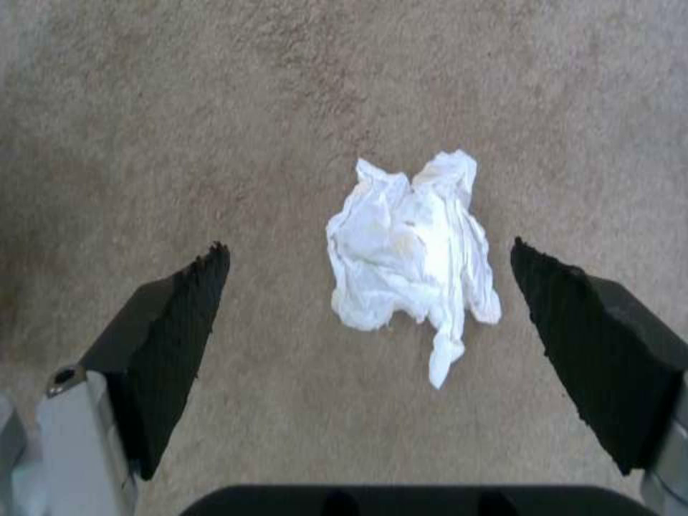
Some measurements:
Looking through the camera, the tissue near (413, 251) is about 22 centimeters away.
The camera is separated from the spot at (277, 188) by 25 centimeters.
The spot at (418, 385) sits 22 centimeters from the camera.
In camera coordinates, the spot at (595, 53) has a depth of 23 centimeters.
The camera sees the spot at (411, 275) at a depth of 22 centimeters.
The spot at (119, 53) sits 28 centimeters from the camera.
